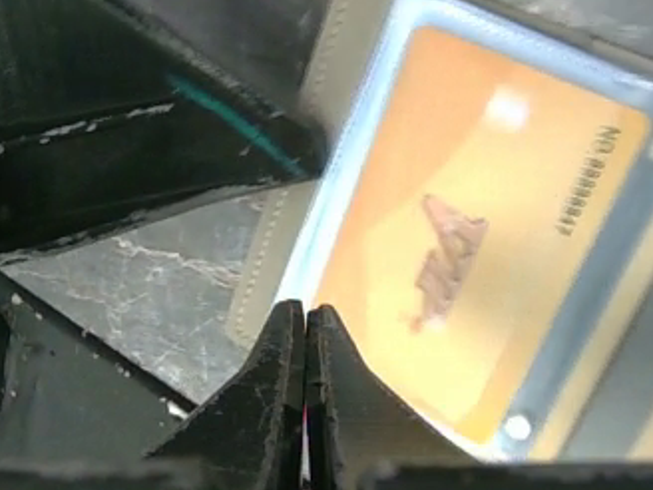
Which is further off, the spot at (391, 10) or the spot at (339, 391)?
The spot at (391, 10) lies farther out.
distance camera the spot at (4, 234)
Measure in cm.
Maybe 15.9 cm.
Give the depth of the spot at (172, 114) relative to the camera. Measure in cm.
Somewhere near 17.1 cm.
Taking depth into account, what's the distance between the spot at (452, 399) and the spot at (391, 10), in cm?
~9.7 cm
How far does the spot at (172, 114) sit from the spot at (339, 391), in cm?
That's roughly 9.2 cm.
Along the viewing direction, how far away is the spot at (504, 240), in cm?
About 18.6 cm from the camera.
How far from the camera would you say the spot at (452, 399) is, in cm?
19.5 cm or so.
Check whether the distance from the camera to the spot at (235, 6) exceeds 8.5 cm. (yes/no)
yes
